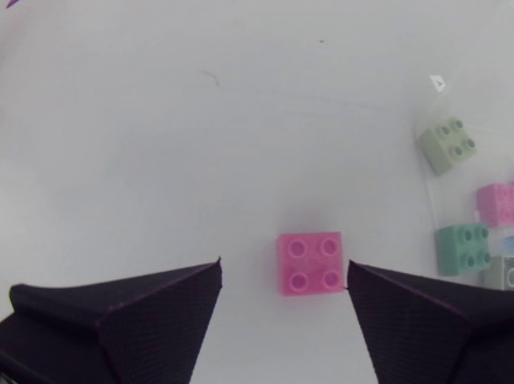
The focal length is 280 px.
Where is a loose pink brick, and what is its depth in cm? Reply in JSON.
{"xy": [311, 262], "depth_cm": 13.3}
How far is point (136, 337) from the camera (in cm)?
4.9
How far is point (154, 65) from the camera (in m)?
0.173
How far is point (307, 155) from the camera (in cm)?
16.8
